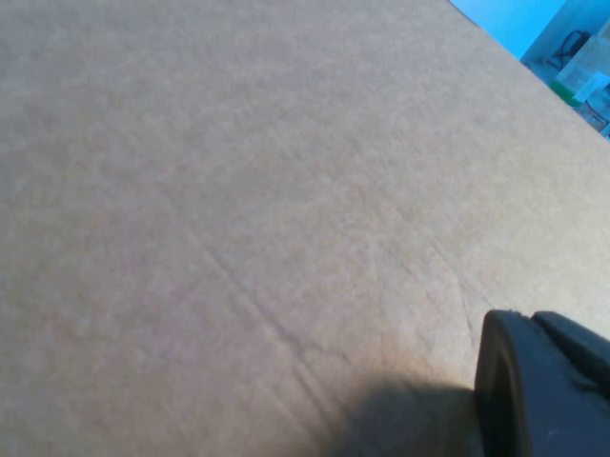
Query: Depth estimate for the surface at column 584, row 379, please. (in cm) Just the number.
Result: 9.0
Query: Any idea how far the surface at column 584, row 379 is from the surface at column 554, row 403, in cm? Just the number.
Result: 1.1
Query: how far away is the surface at column 541, row 362 from the camera in this shot
(in cm) Just the number.
Result: 9.4
